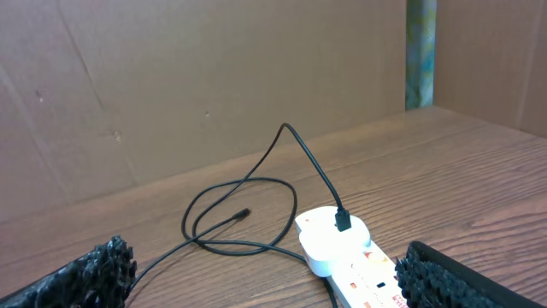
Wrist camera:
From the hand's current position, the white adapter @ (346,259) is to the right.
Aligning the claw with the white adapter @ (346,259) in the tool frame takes 7 cm right and 14 cm down.
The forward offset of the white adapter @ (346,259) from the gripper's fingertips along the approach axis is 13 cm.
